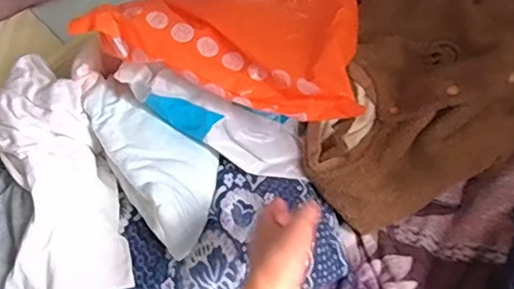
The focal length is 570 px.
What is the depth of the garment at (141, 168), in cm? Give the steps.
Edge pixels: (90, 87), (200, 234)
Physical size ≈ 23.8 cm
Size in pixels = √((200 - 90)² + (234 - 87)²) = 184 px
Depth = focal length × physical size / size in pixels = 570 × 23.8 / 184 = 73.7 cm
